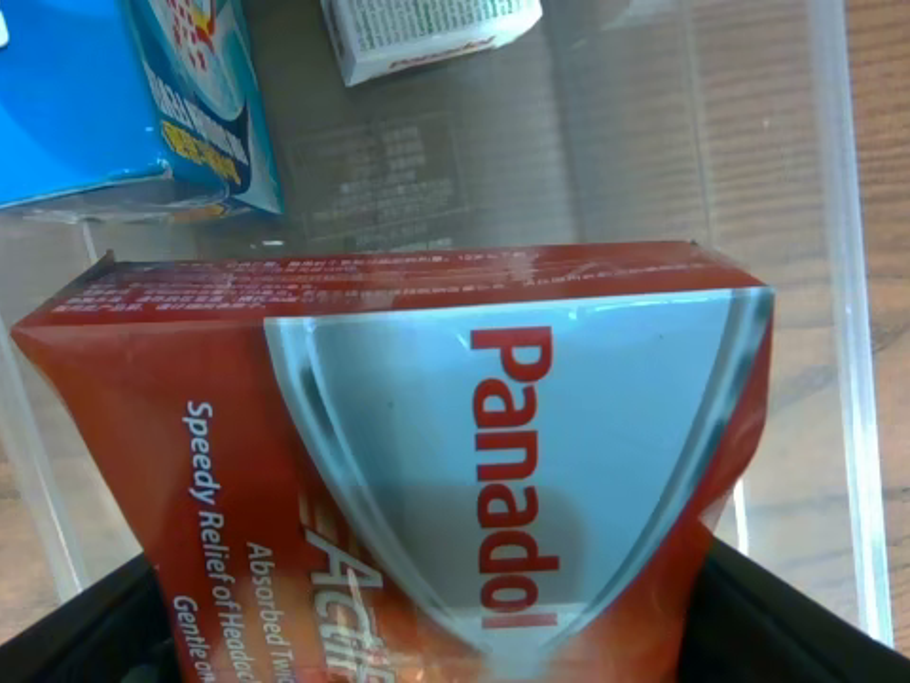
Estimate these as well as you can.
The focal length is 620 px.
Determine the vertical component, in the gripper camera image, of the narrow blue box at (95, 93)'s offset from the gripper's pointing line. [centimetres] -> Up by 6.7 centimeters
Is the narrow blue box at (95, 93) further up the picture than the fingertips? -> Yes
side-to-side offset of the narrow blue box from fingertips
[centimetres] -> Left by 3.8 centimeters
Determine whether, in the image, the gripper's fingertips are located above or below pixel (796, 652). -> Above
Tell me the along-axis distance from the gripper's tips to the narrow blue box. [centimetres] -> 0.8 centimeters
